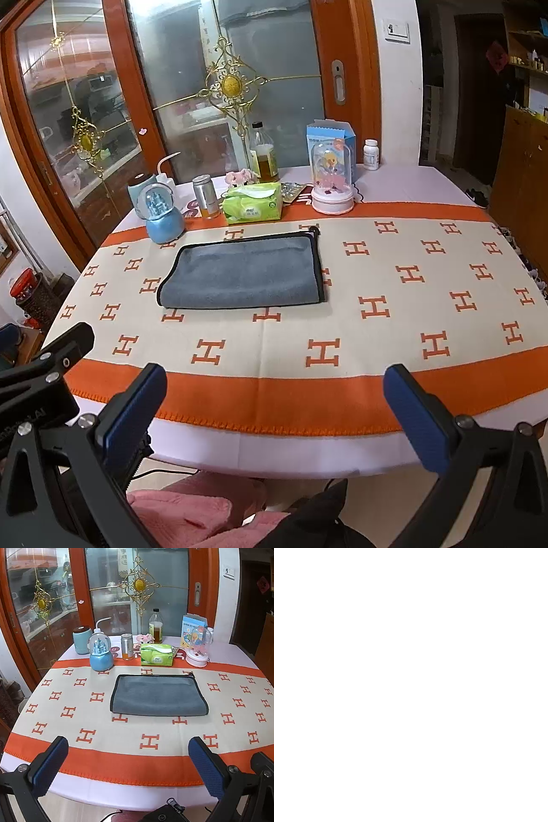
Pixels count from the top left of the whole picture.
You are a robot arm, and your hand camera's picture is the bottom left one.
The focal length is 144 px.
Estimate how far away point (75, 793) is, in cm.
26.7
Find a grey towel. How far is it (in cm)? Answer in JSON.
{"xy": [159, 695], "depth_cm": 45.6}
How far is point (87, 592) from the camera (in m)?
0.685
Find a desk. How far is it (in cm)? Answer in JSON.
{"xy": [151, 793], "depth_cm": 26.4}
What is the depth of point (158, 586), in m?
0.648
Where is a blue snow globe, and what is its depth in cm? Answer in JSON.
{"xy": [101, 655], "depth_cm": 54.8}
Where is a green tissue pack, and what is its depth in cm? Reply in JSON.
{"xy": [157, 655], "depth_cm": 55.7}
